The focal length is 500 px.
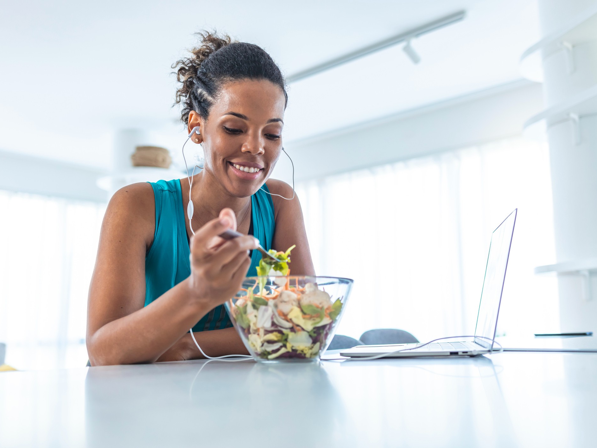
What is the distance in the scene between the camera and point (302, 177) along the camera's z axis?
5.98 m

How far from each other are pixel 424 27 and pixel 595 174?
5.44 feet

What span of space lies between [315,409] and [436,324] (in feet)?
15.0

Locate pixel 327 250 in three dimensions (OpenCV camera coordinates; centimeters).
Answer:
(32, 30, 560)

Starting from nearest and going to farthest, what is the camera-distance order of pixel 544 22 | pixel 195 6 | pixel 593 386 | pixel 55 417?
pixel 55 417 → pixel 593 386 → pixel 544 22 → pixel 195 6

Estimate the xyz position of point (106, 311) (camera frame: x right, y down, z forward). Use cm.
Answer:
(-39, 18, 100)

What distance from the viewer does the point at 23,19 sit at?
329cm

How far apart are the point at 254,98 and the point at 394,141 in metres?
4.22

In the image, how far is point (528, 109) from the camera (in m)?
4.46

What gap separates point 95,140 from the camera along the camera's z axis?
217 inches

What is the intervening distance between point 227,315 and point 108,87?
11.8ft

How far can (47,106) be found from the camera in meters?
4.57

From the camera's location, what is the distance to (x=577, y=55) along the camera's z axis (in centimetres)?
250

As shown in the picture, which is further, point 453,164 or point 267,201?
point 453,164

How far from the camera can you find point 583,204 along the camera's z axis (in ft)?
7.96

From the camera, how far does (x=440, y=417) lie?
13.1 inches

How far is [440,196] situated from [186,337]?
416 centimetres

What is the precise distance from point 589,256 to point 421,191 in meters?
2.60

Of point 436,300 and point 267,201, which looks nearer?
point 267,201

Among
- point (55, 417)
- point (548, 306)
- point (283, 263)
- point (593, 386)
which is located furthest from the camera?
point (548, 306)

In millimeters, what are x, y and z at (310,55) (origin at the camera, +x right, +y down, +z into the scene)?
(94, -1316, 3866)

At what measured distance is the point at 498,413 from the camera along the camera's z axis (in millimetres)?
342
